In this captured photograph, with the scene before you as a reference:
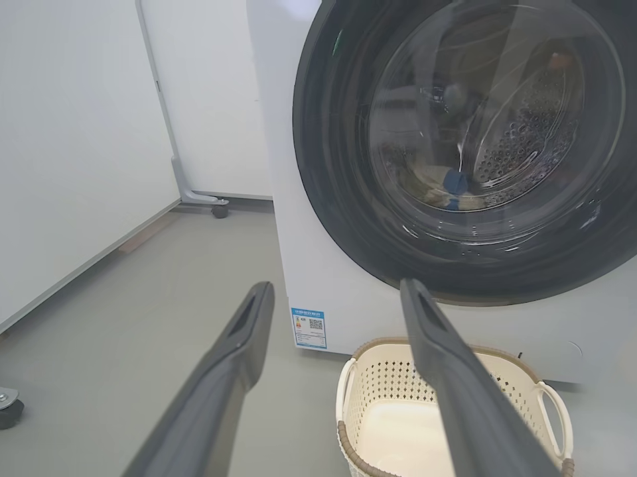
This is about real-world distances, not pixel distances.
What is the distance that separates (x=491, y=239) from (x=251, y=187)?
0.792 meters

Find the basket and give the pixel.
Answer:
(383, 378)

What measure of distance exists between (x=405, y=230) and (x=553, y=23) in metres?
0.291

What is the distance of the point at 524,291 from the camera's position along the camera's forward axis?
0.440 meters

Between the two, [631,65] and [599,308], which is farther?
[599,308]

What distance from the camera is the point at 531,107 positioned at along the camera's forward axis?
1.300 ft

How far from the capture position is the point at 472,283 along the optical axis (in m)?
0.456

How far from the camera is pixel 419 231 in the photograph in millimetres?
479

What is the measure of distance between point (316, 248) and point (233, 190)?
64.8 centimetres

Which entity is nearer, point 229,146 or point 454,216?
point 454,216

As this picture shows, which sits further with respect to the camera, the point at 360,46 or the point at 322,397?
the point at 322,397

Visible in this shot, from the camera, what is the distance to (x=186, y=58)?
915 millimetres

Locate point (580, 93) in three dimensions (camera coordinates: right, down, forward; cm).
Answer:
(30.9, -17.3, 36.6)

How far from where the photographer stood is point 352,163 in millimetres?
455

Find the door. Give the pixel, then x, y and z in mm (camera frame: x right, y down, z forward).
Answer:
[338,165], at (28, -100, 449)

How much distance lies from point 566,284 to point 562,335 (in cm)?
13.4

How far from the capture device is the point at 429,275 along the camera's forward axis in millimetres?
468

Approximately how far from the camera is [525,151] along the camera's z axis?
425 mm

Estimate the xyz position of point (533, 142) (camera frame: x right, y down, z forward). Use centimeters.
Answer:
(28.4, -12.7, 41.6)
